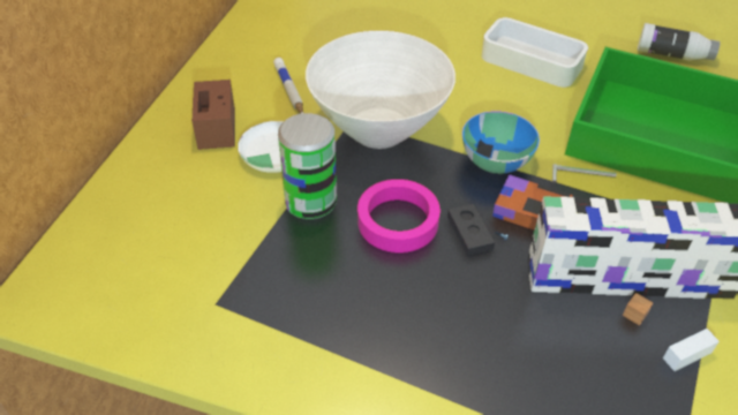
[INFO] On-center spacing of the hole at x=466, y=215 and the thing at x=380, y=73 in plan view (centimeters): 20.2
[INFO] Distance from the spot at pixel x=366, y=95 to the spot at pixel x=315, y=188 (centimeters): 23.1
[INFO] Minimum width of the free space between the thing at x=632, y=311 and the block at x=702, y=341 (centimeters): 4.4
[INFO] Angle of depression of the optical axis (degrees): 47
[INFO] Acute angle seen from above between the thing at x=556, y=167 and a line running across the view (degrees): 10
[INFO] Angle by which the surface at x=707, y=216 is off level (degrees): 0
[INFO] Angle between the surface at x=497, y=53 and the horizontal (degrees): 90
